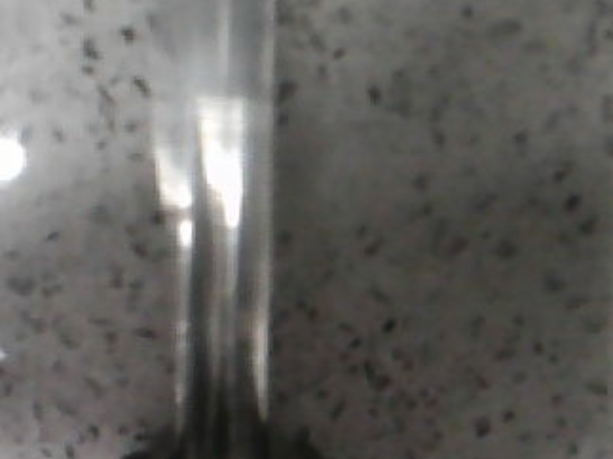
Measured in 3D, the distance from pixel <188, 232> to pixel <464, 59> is 3.8 cm.
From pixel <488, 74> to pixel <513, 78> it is 0.3 cm.
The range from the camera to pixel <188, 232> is 11.1 cm.
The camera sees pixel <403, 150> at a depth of 11.3 cm.
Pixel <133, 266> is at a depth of 11.2 cm.
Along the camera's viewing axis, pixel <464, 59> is 11.1 cm out.
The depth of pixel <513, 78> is 11.3 cm.
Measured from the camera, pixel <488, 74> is 11.2 cm away.
